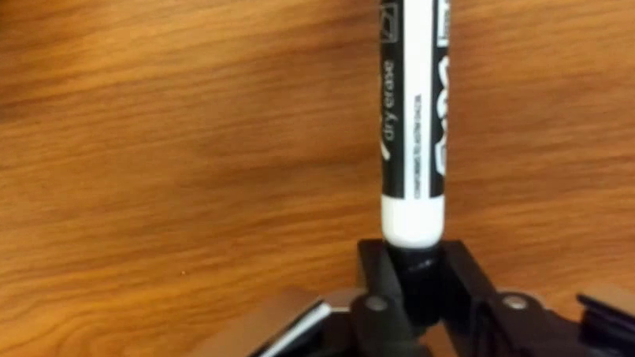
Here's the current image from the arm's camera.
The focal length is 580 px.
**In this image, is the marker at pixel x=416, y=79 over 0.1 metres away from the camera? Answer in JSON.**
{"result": true}

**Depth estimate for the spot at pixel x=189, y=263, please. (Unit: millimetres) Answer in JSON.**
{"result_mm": 226}

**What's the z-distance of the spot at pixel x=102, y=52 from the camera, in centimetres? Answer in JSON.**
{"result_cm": 20.3}

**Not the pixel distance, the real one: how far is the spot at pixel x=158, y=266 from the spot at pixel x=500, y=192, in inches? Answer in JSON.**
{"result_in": 5.2}

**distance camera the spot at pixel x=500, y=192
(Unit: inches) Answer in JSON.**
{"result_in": 7.9}

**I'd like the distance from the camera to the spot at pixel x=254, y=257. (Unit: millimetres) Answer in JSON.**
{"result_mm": 221}

